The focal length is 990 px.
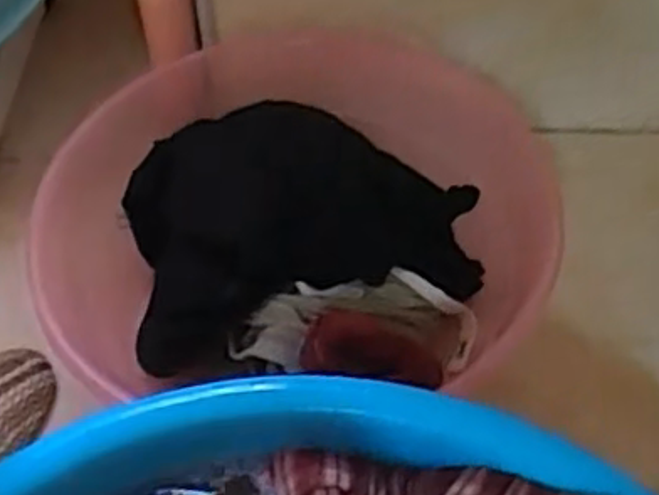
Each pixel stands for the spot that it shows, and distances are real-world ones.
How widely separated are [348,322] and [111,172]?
0.757ft

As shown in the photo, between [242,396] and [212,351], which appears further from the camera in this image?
[212,351]

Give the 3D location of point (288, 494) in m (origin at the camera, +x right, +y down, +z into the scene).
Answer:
(-0.022, 0.129, 0.519)

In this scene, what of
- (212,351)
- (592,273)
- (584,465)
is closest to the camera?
(584,465)

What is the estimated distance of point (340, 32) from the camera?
80.1 centimetres

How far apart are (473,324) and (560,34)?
255 millimetres

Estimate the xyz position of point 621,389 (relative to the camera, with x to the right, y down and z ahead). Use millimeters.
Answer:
(206, 101, 710)

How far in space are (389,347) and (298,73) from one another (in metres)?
0.25

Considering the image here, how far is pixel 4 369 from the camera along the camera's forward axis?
27.67 inches

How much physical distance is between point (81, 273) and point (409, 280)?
0.801 feet

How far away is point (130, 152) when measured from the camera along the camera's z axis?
2.452ft

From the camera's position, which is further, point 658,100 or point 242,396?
point 658,100

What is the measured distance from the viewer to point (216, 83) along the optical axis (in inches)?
30.10

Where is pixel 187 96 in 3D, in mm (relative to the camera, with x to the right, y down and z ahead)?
(-109, -116, 760)

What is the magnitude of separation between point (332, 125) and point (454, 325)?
18.1cm

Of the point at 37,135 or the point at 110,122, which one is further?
the point at 37,135

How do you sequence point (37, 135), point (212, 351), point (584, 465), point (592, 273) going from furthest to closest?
point (37, 135)
point (592, 273)
point (212, 351)
point (584, 465)

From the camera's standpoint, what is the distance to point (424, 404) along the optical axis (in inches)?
20.57

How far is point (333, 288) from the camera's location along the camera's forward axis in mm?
699

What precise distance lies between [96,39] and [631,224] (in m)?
0.51

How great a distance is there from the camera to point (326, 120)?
0.78 meters

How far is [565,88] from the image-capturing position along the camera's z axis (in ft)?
2.79

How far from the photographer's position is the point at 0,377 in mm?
696
